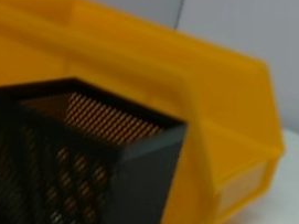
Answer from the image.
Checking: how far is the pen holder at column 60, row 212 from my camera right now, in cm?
29.6
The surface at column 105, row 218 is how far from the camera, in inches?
11.4
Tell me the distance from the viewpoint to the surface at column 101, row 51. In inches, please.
16.7
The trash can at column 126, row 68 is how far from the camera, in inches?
16.4
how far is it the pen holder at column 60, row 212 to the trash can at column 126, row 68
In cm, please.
14.3
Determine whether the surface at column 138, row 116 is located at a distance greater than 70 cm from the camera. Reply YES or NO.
NO
